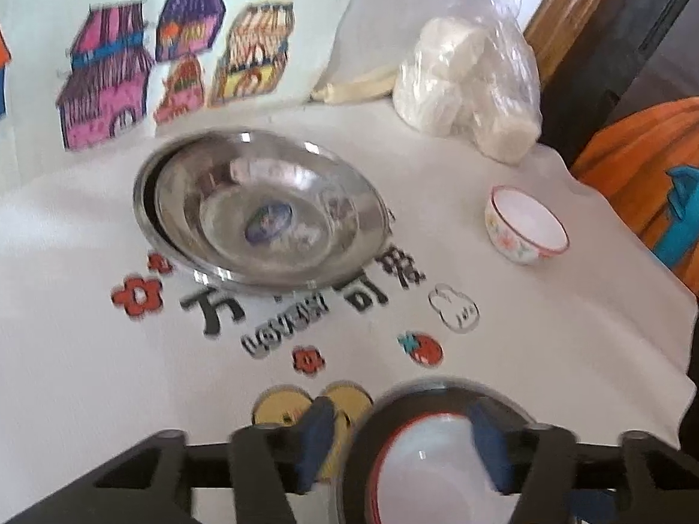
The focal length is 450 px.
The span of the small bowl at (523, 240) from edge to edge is 8 centimeters.
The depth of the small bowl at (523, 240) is 38 centimeters.
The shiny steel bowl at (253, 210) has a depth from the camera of 30 centimeters.
